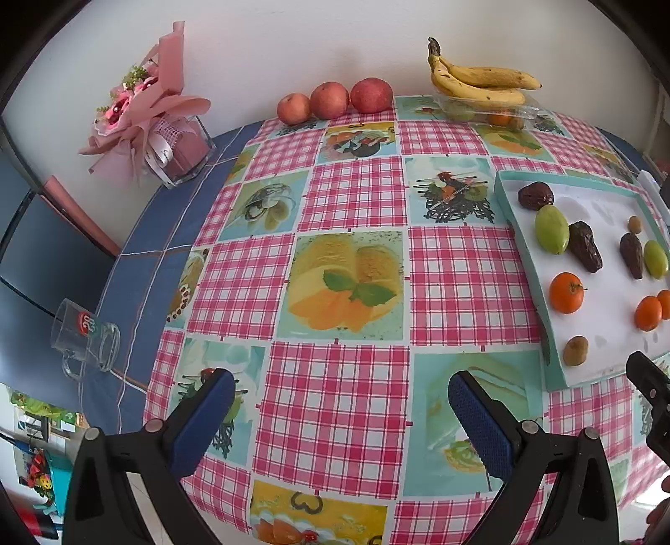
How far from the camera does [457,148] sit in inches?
10.92

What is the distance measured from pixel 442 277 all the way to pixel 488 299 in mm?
46

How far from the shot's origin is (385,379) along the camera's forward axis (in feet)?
0.612

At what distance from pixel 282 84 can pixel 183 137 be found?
9.23 inches

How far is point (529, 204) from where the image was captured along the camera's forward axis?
20.6 centimetres

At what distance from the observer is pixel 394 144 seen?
30.7cm

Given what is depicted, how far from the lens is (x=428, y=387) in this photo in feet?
0.577

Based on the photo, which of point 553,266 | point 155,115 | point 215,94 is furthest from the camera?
point 215,94

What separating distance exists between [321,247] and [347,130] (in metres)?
0.238

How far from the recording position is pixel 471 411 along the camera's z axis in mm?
81

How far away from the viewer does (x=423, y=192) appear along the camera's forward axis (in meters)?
0.262

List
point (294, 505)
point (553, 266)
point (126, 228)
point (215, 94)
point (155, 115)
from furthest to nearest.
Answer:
point (126, 228) > point (215, 94) > point (155, 115) > point (553, 266) > point (294, 505)

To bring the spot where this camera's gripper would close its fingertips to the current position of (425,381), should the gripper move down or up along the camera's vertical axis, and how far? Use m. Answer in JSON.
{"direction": "down", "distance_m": 0.031}

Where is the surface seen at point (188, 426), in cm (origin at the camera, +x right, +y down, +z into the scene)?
(-4.8, 4.2, 6.4)

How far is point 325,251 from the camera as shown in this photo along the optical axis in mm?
255

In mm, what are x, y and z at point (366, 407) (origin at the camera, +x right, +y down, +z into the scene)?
(20, 84, 180)

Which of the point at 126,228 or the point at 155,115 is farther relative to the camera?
the point at 126,228

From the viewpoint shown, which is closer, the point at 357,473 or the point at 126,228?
the point at 357,473

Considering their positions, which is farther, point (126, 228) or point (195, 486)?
point (126, 228)

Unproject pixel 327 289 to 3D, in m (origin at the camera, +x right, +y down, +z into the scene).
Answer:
(-0.011, -0.005, 0.235)

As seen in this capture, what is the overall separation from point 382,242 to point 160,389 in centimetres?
29.5

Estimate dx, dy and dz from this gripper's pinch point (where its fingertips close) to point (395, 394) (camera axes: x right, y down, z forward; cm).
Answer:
(4.2, 4.0, 4.9)

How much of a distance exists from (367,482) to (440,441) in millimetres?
61

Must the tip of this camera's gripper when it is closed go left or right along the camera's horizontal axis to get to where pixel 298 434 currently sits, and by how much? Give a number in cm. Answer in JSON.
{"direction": "left", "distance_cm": 3.2}

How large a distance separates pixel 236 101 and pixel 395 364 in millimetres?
627

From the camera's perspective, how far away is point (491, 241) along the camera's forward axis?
216 mm

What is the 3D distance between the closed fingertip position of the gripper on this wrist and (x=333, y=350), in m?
0.078
